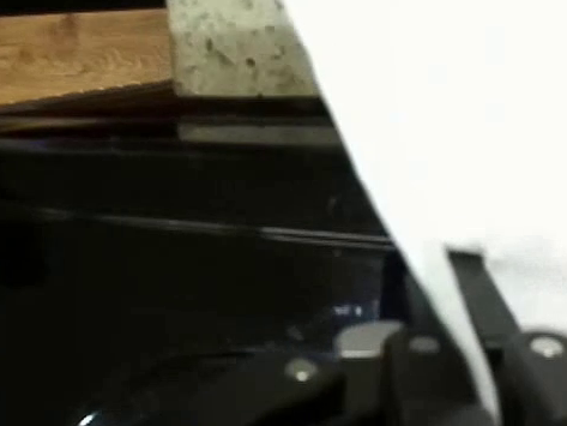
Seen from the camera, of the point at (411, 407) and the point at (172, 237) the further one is the point at (172, 237).
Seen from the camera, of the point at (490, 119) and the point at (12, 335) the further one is the point at (12, 335).
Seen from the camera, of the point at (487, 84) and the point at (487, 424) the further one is the point at (487, 84).
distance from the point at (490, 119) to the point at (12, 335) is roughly 150 mm
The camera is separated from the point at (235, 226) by 193 mm.
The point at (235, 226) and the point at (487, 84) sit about 62 mm from each other.
